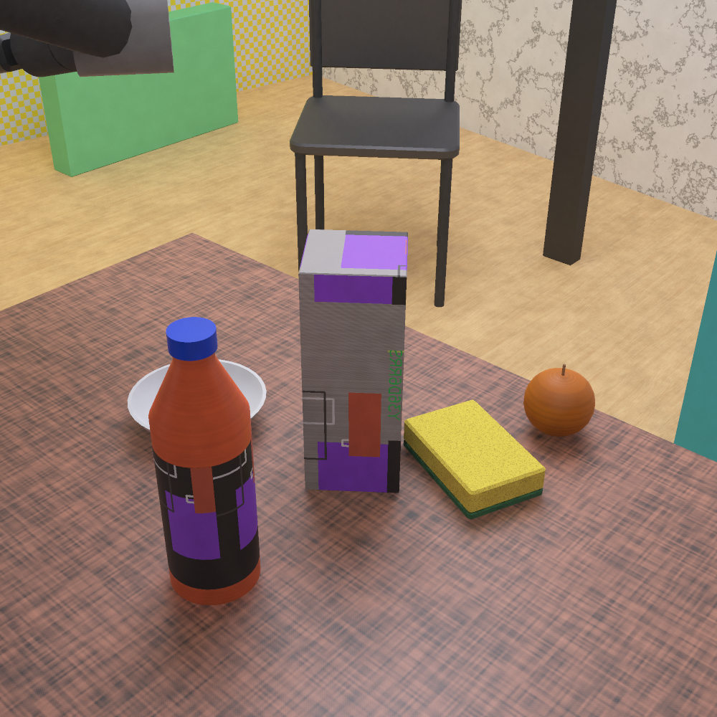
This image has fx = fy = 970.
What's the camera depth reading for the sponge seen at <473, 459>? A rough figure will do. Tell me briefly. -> Roughly 76 cm.
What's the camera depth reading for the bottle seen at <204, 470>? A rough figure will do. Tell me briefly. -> Roughly 60 cm.
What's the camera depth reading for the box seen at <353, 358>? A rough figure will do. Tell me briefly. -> Roughly 70 cm.
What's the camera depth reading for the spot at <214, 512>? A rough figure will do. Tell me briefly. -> Roughly 62 cm.
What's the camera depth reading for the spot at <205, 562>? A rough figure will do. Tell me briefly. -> Roughly 64 cm.
